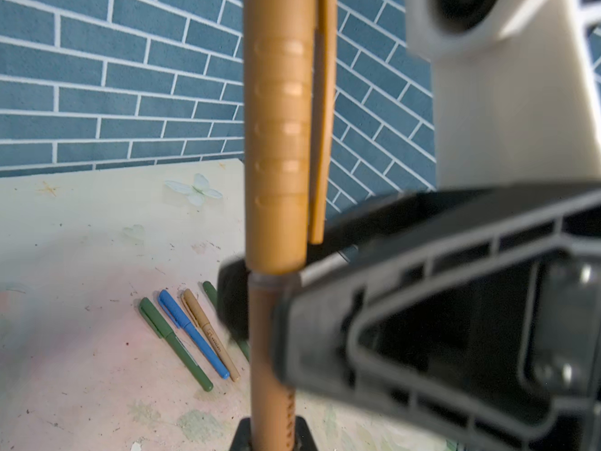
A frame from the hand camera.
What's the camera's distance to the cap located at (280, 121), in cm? 5.6 centimeters.
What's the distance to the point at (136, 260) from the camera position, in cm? 40.8 centimeters.
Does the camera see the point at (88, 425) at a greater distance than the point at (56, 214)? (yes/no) No.
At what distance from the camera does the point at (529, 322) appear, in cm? 8.2 centimeters.
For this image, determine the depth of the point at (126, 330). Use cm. 33.1 centimeters.
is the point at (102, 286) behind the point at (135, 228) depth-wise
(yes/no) No.
